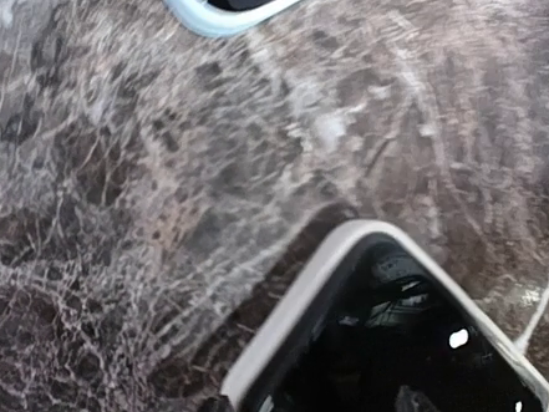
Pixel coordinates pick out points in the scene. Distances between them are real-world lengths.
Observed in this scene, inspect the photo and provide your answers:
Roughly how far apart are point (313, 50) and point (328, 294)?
7.2 cm

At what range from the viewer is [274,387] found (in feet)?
0.36

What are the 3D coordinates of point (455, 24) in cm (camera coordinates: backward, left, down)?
(-14.9, -7.1, -7.2)

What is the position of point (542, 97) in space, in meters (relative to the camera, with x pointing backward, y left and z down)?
(-0.172, -0.128, -0.051)

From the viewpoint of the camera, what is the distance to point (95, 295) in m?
0.10

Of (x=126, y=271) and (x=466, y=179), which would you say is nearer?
(x=126, y=271)

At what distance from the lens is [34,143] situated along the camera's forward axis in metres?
0.09

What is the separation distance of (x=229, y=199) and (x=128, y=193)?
0.03 meters

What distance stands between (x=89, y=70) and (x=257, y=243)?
0.07m

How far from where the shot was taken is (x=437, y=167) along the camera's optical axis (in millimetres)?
143

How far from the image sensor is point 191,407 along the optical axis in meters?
0.11

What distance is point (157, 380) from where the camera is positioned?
0.11 metres

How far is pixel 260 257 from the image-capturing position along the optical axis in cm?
11.7

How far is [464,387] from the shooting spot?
0.14 meters

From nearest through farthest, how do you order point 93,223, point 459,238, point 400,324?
point 93,223 → point 400,324 → point 459,238

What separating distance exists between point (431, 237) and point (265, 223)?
6.2 cm

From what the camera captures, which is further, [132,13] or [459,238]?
[459,238]

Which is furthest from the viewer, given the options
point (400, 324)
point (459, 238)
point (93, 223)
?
point (459, 238)

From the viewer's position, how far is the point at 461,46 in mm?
150

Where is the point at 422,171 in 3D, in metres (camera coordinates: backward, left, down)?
(-0.140, -0.051, -0.012)

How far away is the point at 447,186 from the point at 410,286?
43 mm

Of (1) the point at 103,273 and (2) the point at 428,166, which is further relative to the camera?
(2) the point at 428,166

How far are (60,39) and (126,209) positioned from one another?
0.158ft
